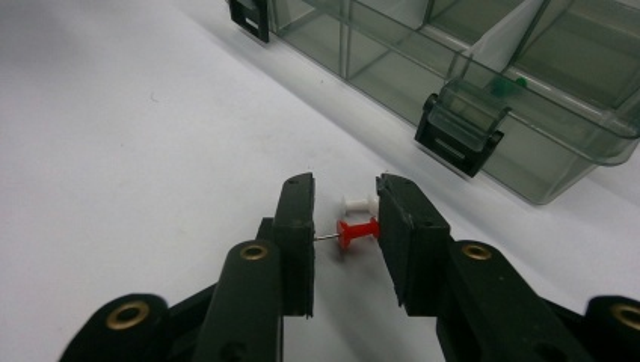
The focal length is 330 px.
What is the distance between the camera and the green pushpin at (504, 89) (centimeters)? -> approximately 9.5 cm
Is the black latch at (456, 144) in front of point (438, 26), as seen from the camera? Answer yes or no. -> yes
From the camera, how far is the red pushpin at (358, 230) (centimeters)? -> approximately 10.4 cm
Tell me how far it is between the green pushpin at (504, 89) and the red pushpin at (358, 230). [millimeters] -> approximately 60 mm
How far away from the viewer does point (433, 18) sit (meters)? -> approximately 0.169 m
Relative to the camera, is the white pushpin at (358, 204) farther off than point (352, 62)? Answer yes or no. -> no
